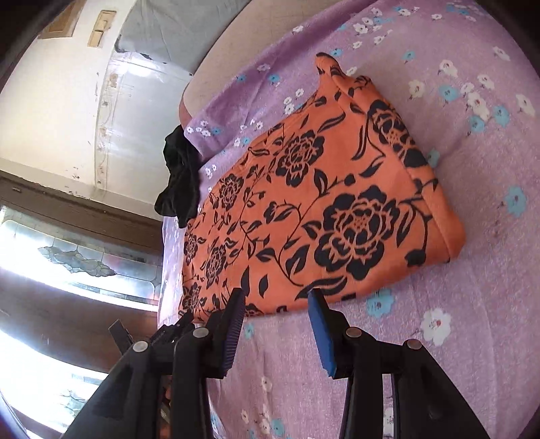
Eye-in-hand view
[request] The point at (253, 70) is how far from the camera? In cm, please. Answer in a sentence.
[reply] In this image, the depth of the point at (253, 70) is roughly 33.1 centimetres.
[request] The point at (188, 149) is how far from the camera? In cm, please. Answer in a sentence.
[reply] In this image, the depth of the point at (188, 149) is roughly 57.3 centimetres.
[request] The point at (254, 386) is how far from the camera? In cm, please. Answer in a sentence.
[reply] In this image, the depth of the point at (254, 386) is roughly 20.8 centimetres.
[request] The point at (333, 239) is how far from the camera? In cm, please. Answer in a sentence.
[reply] In this image, the depth of the point at (333, 239) is roughly 15.6 centimetres.
